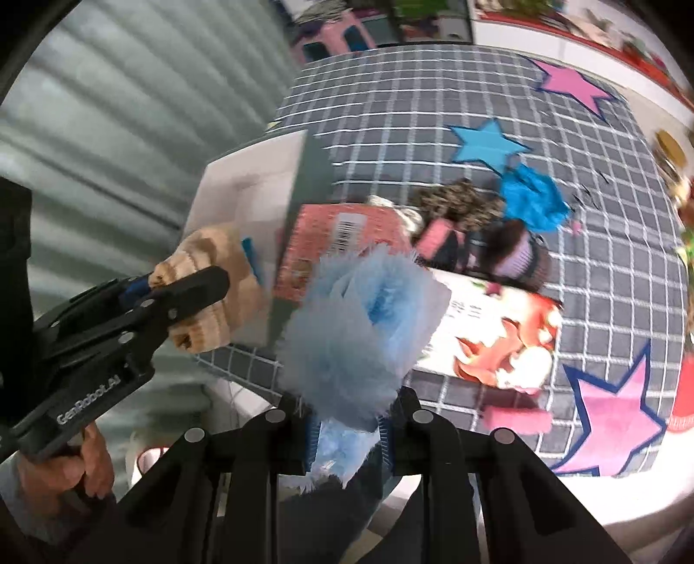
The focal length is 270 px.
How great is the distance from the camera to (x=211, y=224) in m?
0.39

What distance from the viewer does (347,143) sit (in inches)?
15.17

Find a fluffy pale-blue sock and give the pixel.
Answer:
(360, 330)

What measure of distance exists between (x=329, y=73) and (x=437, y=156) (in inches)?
14.96

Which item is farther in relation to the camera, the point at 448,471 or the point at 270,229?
the point at 270,229

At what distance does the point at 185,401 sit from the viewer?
2.997ft

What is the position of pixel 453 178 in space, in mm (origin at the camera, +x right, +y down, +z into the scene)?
(139, -158, 314)

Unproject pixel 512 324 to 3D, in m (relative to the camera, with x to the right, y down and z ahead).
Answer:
(0.141, 0.024, 0.200)

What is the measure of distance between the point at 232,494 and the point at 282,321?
219mm

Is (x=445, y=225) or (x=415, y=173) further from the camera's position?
(x=415, y=173)

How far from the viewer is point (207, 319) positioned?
13.5 centimetres

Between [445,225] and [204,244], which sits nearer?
[204,244]

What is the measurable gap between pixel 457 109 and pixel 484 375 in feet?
1.31

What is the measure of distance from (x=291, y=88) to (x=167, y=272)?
60.6 cm

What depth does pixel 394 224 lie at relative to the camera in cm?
17.0

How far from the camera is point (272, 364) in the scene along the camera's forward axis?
1.099 feet

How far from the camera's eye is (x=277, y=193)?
40.6cm

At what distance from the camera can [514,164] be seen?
0.29m
